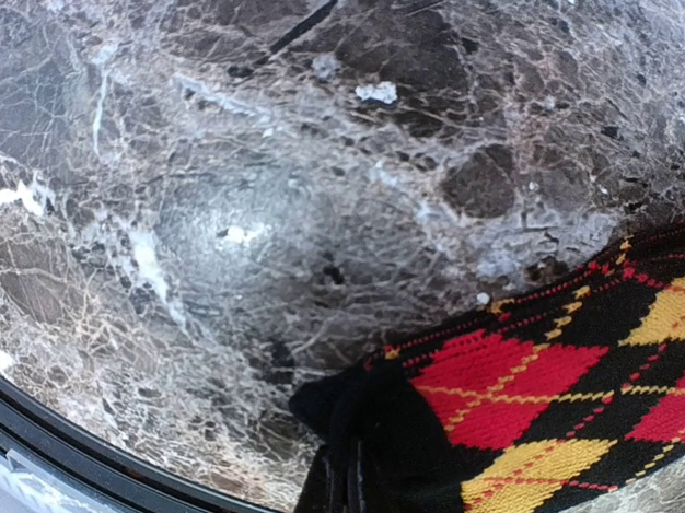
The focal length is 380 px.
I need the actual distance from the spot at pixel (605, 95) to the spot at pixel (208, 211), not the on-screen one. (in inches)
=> 3.7
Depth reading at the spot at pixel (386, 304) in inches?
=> 3.3
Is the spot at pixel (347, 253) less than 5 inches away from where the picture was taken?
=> yes
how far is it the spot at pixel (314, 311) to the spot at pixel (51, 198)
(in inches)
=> 3.0
